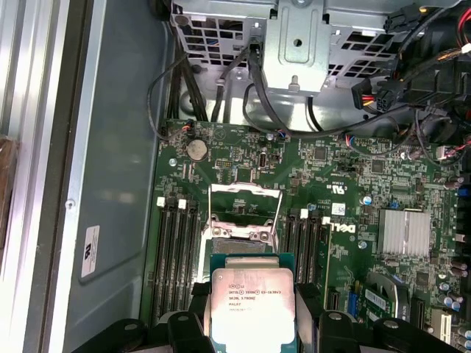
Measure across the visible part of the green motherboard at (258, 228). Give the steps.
True size ≈ 30.0 cm
Edge pixels: (151, 222), (453, 240)
Size in the image = √((453 - 151)² + (240 - 222)²) = 303 px
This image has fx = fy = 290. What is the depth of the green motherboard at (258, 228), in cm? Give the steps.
Distance = focal length · true size / size in the image = 290 · 30.0 / 303 = 28.7 cm
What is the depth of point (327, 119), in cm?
30.8
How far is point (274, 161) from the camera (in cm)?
29.1
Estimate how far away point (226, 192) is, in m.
0.290
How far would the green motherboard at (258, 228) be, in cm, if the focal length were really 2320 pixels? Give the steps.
Distance = focal length · true size / size in the image = 2320 · 30.0 / 303 = 229.7 cm
